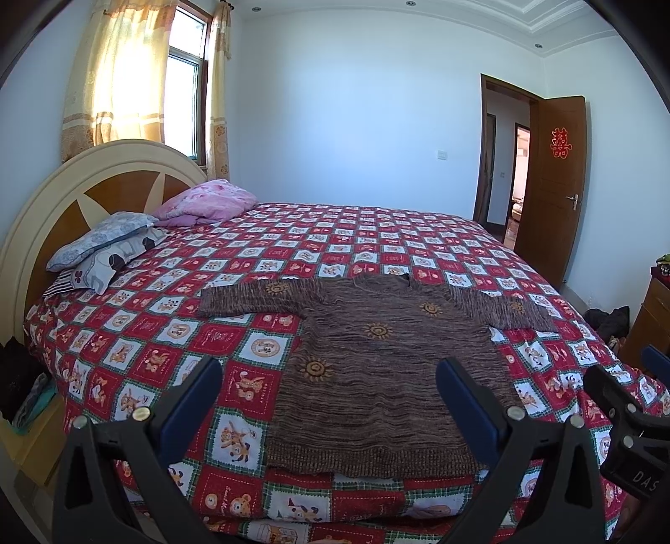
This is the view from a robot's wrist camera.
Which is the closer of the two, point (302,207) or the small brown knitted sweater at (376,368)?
The small brown knitted sweater at (376,368)
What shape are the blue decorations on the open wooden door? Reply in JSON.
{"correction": "The decoration on the open door is red, not blue, and it looks like a Chinese character."}
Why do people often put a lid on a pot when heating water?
A lid traps heat and steam, so the water boils faster and uses less energy.
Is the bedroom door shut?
No, it's open.
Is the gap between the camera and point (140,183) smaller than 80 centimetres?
No
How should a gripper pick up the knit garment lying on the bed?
Pinch it gently at both shoulders and lift slowly so the knit doesn't stretch or snag.
